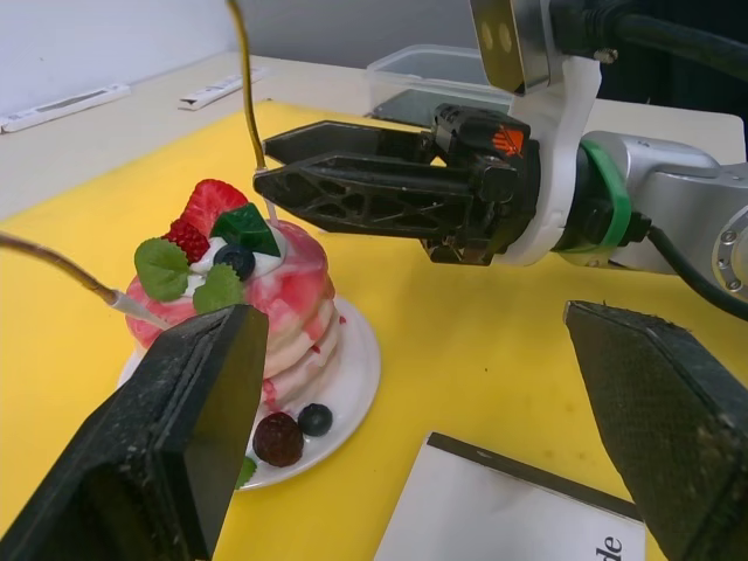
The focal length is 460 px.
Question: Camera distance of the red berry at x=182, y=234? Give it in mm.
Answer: Close to 174 millimeters.

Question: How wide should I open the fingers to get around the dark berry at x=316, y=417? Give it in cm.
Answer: Approximately 1.4 centimeters.

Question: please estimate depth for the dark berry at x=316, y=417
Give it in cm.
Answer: About 19.5 centimeters from the camera.

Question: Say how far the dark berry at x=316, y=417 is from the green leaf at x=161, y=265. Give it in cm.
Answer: Close to 8.7 centimeters.

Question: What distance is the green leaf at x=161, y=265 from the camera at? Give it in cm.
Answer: It's 17.0 centimeters away.

